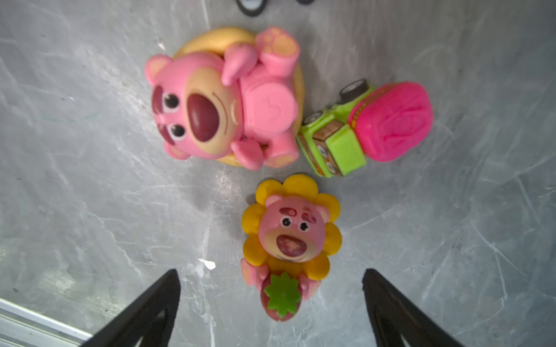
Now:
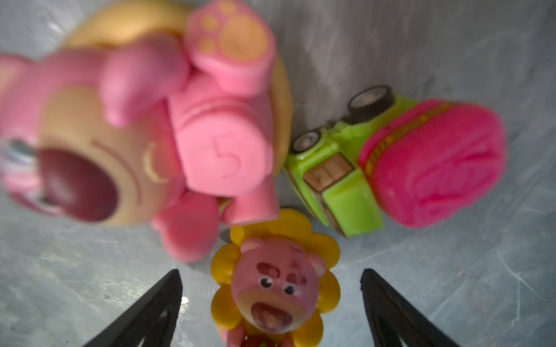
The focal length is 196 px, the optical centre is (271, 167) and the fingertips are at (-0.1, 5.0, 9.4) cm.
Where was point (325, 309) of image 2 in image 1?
[331, 251]
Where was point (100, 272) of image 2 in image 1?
[150, 234]
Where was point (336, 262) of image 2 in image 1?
[337, 216]
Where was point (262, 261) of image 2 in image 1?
[283, 207]
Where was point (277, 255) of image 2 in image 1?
[293, 203]
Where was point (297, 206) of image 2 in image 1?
[306, 172]
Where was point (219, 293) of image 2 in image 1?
[248, 240]
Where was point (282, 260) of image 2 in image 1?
[298, 206]
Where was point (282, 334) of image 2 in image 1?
[299, 263]
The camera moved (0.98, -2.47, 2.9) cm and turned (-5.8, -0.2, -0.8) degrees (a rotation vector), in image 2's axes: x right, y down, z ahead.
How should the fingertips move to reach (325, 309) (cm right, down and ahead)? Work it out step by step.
Match in image 1: (331, 251)
Lens distortion: small
Without the rotation = (331, 251) rotated by (5.8, 0.2, 0.8) degrees = (329, 229)
Shift in y = 229 − 309 = -80 px
Pixels from centre = 229 − 167 = 62 px
Depth = (focal length × move down − pixels from centre × move ahead) ÷ shift = (196 × (-2.47) − 62 × 2.9) ÷ (-80) = (-484.12 − 179.8) ÷ (-80) = -663.92 ÷ (-80) = 8.3 cm
Right of the camera ≈ 2.3 cm
Down from the camera ≈ 5.7 cm
Offset = (right, down, depth) − fingertips = (2.3, 5.7, 8.3) − (-0.1, 5.0, 9.4) = (2.4, 0.7, -1.1) cm
Is that point where the fingertips would close? maybe
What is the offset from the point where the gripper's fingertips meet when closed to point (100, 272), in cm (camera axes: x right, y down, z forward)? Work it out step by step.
Match in image 1: (150, 234)
Lens distortion: small
Without the rotation = (150, 234) rotated by (5.8, 0.2, 0.8) degrees = (154, 211)
Shift in y = 211 − 272 = -61 px
Pixels from centre = 211 − 167 = 44 px
Depth = (focal length × move down − pixels from centre × move ahead) ÷ shift = (196 × (-2.47) − 44 × 2.9) ÷ (-61) = (-484.12 − 127.6) ÷ (-61) = -611.72 ÷ (-61) = 10.0 cm
Right of the camera ≈ -8.7 cm
Down from the camera ≈ 5.1 cm
Offset = (right, down, depth) − fingertips = (-8.7, 5.1, 10.0) − (-0.1, 5.0, 9.4) = (-8.6, 0.1, 0.6) cm
Is that point where the fingertips would close? no
